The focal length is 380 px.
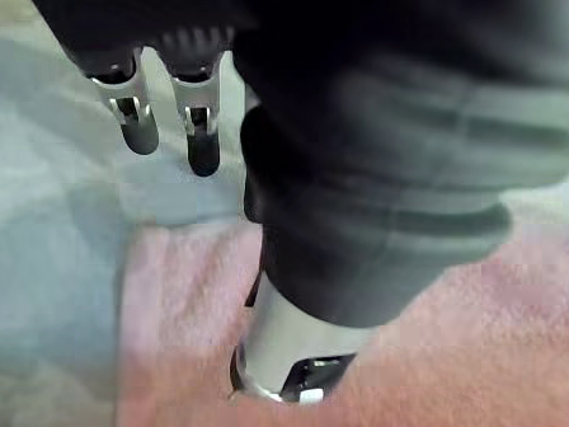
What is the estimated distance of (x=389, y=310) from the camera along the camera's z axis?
0.074 m

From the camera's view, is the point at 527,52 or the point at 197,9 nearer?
the point at 527,52

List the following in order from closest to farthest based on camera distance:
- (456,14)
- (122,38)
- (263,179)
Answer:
(456,14), (263,179), (122,38)

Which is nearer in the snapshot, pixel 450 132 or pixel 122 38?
pixel 450 132

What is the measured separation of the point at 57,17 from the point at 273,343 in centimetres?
9.2

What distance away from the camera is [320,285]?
6.9cm

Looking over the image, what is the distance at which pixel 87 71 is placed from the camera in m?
0.119

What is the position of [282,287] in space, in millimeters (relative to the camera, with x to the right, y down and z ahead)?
(-1, 15, 75)

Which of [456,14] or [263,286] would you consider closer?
[456,14]

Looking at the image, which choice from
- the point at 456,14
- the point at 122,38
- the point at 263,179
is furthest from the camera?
the point at 122,38

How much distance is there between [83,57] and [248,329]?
8.9 centimetres

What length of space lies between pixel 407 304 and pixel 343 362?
0.079 ft

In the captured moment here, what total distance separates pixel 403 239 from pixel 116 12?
0.268 ft

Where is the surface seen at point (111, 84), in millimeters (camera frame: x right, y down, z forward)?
(-67, -49, 142)

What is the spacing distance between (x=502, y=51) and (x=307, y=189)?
0.098ft

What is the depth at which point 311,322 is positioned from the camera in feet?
0.249

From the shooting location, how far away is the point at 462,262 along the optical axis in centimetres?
6.5

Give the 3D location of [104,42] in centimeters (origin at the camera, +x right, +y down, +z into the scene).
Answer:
(-4.7, -4.5, 9.7)

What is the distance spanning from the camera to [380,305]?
0.072m

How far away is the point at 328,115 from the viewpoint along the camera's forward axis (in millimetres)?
55

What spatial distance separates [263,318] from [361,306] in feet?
0.077

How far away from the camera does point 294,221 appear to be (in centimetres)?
6.3

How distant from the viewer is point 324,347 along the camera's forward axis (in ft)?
0.269
